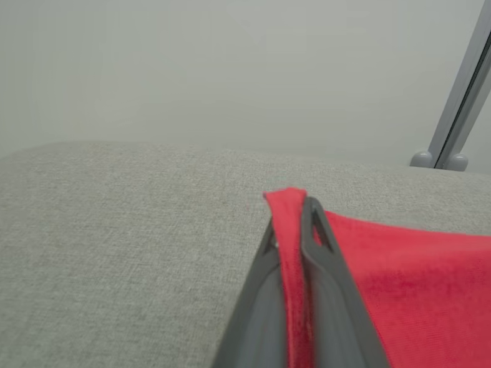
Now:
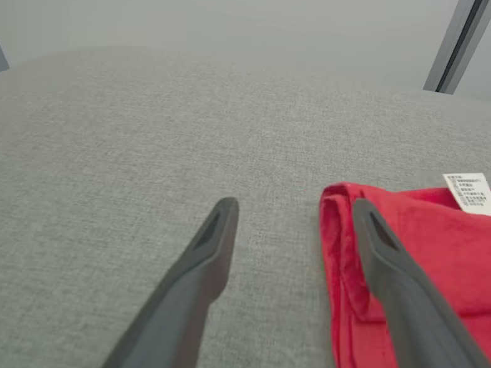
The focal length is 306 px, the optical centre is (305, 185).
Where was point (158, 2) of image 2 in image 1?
[133, 74]
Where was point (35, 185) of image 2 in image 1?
out of view
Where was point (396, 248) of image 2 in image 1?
on the gripper
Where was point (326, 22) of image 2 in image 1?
[321, 87]
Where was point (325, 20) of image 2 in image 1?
[319, 85]
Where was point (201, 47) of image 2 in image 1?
[184, 118]
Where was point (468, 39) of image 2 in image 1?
[474, 96]
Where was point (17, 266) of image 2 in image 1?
out of view
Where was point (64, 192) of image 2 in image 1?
out of view
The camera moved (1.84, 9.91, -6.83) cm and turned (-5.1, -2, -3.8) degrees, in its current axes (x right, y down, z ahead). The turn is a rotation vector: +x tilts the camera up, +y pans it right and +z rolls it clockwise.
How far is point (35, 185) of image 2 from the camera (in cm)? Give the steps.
Same point in image 1: out of view, so can't triangulate
Depth by eye ≈ 16.8 cm
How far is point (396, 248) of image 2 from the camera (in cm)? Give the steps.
Same point in image 1: it moves with the camera, so can't triangulate
Depth by eye ≈ 8.3 cm
